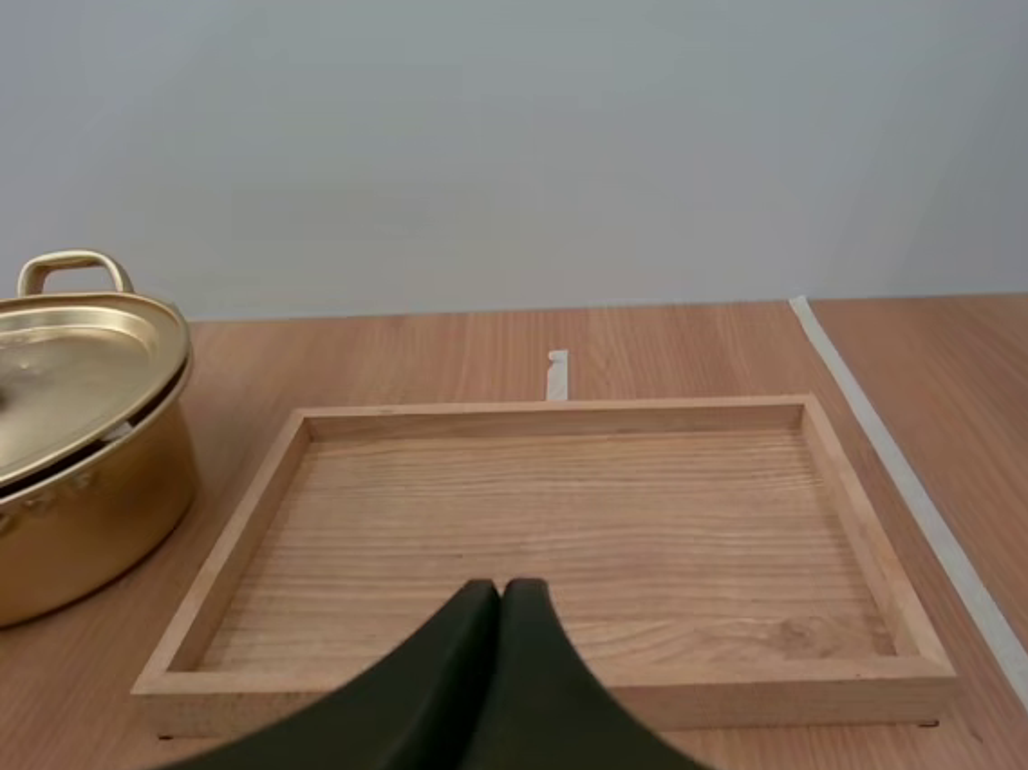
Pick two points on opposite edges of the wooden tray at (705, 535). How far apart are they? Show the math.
Real size ≈ 25.7 cm
Edge pixels: (200, 575), (895, 558)
Size in the image = sqrt((895 - 200)^2 + (575 - 558)^2) = 695 px
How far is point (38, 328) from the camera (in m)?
0.324
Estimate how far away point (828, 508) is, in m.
0.301
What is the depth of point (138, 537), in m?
0.289
